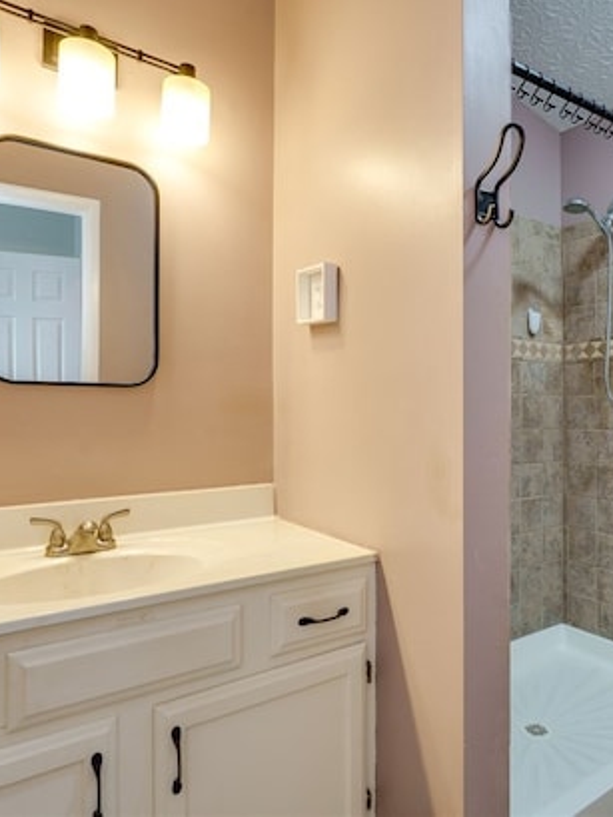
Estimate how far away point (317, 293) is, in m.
1.483
